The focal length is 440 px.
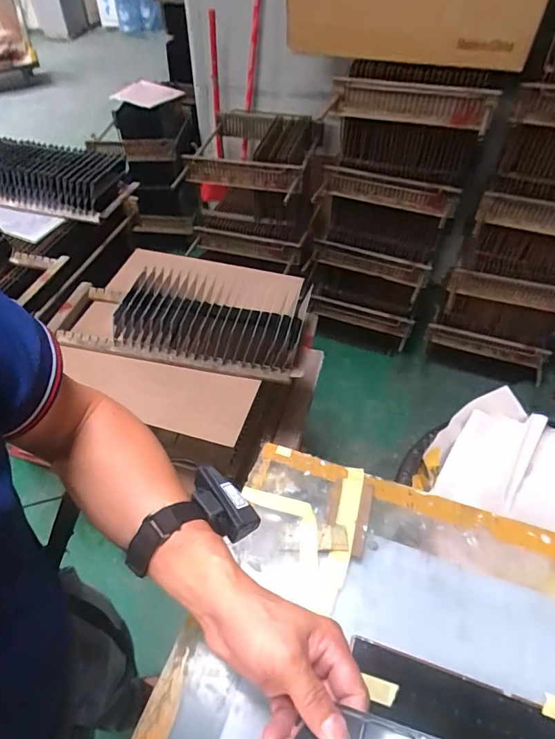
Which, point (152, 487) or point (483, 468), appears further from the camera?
point (483, 468)

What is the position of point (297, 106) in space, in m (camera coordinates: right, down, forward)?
(0.064, -0.932, 1.712)

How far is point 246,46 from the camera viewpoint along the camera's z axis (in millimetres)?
1663

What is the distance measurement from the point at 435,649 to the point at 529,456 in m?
0.592

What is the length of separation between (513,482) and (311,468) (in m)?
0.527

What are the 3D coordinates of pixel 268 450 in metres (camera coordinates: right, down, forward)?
(-0.014, 0.114, 0.597)

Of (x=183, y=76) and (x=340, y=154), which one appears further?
(x=183, y=76)

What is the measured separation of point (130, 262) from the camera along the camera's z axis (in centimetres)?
105.6

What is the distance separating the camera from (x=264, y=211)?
1673 mm

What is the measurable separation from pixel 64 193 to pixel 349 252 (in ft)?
3.215

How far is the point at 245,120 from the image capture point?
172.8 centimetres

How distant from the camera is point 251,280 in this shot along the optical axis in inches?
39.54

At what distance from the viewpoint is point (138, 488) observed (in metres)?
0.358

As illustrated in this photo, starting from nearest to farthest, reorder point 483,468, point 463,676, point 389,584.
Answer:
point 463,676 → point 389,584 → point 483,468

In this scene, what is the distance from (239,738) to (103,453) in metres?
0.301

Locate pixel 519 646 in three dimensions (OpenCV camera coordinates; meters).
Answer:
(0.248, 0.287, 0.443)

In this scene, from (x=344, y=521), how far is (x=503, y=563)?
0.189m

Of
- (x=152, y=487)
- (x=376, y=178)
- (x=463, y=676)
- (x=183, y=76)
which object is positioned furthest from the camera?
(x=183, y=76)

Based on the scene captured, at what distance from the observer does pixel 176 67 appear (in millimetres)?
2064

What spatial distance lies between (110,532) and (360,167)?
1.384m

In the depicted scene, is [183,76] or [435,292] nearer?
[435,292]

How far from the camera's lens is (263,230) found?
1.736 m

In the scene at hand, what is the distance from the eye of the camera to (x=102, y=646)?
0.531m
